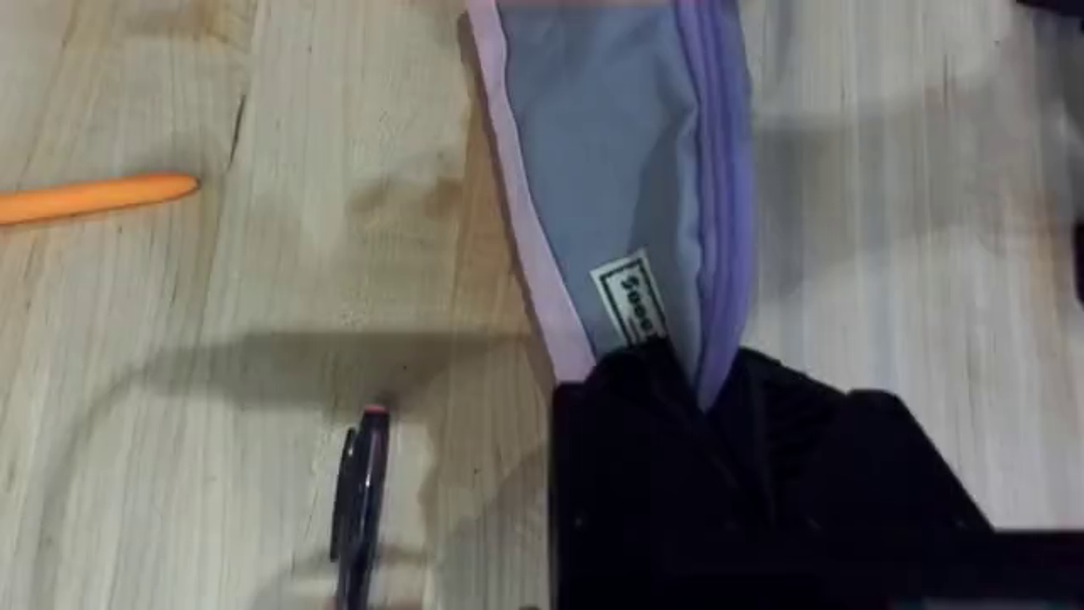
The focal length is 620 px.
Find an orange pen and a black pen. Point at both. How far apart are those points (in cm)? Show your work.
Orange pen: pixel (99, 195), depth ≈ 22.3 cm
Black pen: pixel (363, 466), depth ≈ 22.6 cm
Difference across the image ≈ 13.7 cm
Depth difference = 22.6 - 22.3 = 0.3 cm
Distance = sqrt(difference across the image^2 + depth difference^2) = sqrt(13.7^2 + 0.3^2) = 13.7 cm
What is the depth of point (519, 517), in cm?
24.1
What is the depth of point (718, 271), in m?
0.172
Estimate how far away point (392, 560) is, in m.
0.229
